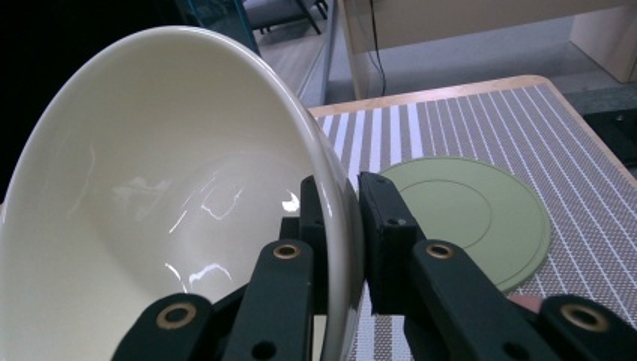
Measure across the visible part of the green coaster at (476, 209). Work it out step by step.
Real size: about 14.6 cm
Edge pixels: (409, 162), (544, 260)
Apparent size = sqrt((544 - 409)^2 + (260 - 162)^2) = 167 px
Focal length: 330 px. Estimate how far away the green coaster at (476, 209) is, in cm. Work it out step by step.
Depth = focal length * real size / apparent size = 330 * 14.6 / 167 = 28.9 cm
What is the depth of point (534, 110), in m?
0.359
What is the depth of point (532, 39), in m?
1.833
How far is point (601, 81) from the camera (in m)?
1.481
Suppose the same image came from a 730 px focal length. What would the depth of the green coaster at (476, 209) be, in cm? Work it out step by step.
Depth = focal length * real size / apparent size = 730 * 14.6 / 167 = 63.8 cm
